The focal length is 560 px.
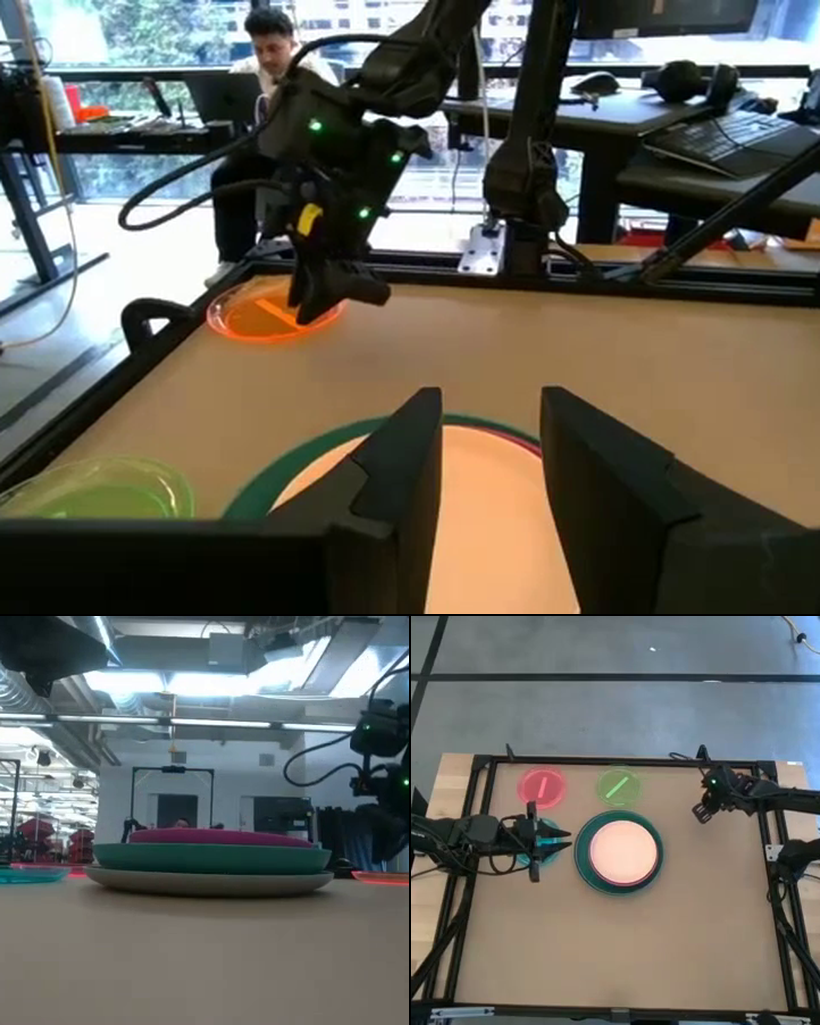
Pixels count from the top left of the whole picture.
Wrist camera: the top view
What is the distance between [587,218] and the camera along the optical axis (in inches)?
38.37

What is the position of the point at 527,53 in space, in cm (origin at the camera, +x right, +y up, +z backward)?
(12.2, 26.4, -57.0)

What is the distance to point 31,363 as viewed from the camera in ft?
6.871

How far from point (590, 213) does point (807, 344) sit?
0.478 m

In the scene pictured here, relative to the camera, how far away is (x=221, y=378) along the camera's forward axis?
53.7 cm

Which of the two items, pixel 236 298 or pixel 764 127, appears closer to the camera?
pixel 236 298

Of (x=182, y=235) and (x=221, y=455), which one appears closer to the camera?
(x=221, y=455)

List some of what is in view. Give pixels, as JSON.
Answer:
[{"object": "person", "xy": [270, 41]}]

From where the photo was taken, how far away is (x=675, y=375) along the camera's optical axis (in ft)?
1.665

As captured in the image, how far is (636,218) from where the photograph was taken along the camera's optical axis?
3.118ft

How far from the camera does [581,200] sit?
0.970m

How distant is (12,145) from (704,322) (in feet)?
7.488

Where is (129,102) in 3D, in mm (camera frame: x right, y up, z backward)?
(-1243, 912, -2506)

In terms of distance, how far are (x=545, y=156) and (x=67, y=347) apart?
2.185 m

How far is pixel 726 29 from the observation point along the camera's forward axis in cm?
104.1

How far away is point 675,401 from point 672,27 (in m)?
0.765

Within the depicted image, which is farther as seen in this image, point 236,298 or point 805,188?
point 805,188

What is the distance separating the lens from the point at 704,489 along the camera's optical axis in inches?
2.52
